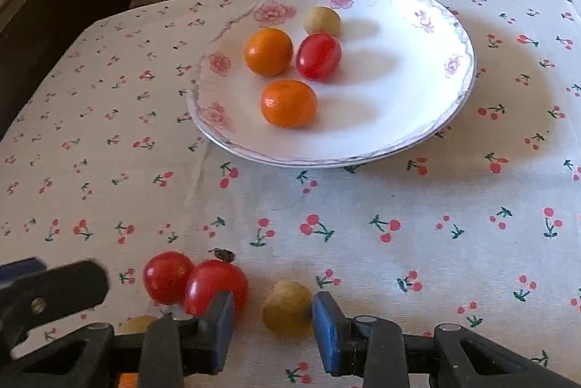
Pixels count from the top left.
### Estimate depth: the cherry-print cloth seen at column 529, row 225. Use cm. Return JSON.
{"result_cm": 17.2}

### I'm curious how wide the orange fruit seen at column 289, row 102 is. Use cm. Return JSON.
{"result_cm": 3.3}

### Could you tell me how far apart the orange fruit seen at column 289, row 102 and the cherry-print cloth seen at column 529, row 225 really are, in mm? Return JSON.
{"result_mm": 151}

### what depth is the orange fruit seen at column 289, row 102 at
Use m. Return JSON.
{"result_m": 0.218}

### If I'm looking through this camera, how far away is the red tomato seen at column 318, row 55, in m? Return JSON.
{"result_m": 0.235}

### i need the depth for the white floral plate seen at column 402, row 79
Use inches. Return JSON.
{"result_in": 9.2}

